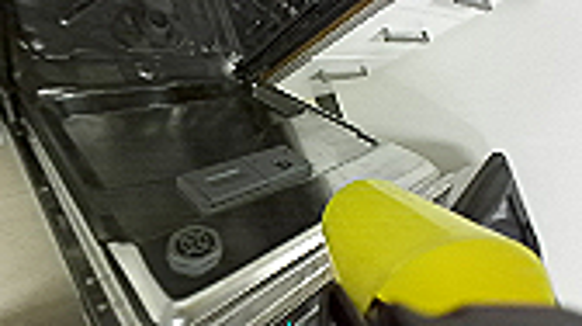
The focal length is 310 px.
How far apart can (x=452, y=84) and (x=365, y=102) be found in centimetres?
33.4

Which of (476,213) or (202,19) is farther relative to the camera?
(202,19)

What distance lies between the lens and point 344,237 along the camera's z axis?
0.485 ft

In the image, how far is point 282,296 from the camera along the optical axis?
1.126 feet

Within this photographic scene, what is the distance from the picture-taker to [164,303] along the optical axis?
0.28 m

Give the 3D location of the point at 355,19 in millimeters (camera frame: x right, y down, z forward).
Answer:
(142, -318, 694)

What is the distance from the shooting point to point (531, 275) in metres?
0.11

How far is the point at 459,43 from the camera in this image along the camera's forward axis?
988mm

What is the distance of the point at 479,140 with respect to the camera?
1.02 meters

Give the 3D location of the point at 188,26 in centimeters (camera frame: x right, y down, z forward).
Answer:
(-30.5, -41.0, 93.9)

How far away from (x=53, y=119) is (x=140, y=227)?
0.37 m

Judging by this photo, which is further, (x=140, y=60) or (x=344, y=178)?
(x=140, y=60)

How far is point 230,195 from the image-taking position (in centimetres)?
42.4

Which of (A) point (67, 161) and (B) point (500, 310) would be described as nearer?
(B) point (500, 310)

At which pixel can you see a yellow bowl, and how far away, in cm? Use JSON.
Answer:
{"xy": [424, 251], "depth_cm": 11.0}

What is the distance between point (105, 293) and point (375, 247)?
317 mm

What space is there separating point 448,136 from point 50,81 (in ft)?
3.75

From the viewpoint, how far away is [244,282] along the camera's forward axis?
312mm
